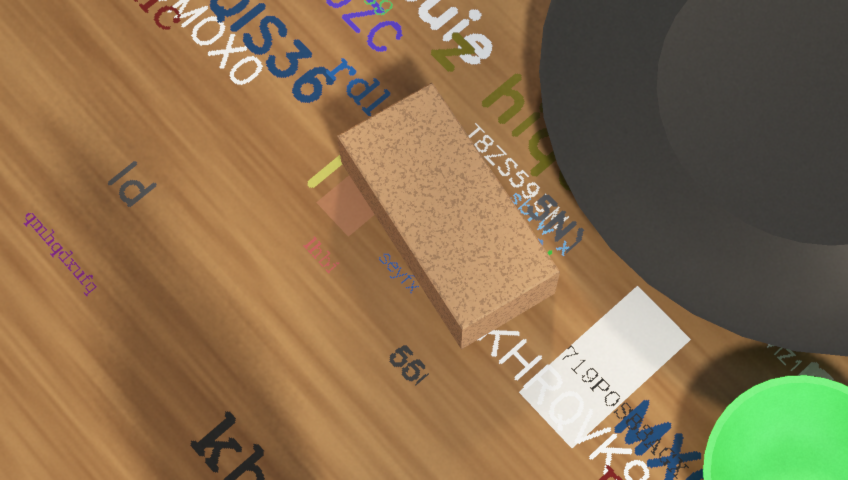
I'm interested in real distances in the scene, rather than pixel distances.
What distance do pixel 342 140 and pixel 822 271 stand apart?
0.22 m

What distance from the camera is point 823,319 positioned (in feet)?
2.13

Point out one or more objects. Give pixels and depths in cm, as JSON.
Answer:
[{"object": "box", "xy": [447, 215], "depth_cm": 64.8}]

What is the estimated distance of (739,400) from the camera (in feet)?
2.06

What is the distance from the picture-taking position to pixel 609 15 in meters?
0.70

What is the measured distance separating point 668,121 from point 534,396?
14.1 cm

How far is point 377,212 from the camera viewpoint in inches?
26.46

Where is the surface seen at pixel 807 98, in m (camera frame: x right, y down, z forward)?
(0.174, -0.064, 0.696)

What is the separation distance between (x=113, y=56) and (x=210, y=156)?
0.07 metres

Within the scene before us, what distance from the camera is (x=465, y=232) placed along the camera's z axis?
0.65 metres

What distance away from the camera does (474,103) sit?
701mm

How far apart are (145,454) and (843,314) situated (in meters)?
0.30

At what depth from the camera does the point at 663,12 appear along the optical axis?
2.325 ft

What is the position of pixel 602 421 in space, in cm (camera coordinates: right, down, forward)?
(7.6, 7.7, 65.2)

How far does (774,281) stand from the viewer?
66.0 cm

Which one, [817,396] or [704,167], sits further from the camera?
[704,167]

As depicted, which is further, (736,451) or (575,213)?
(575,213)
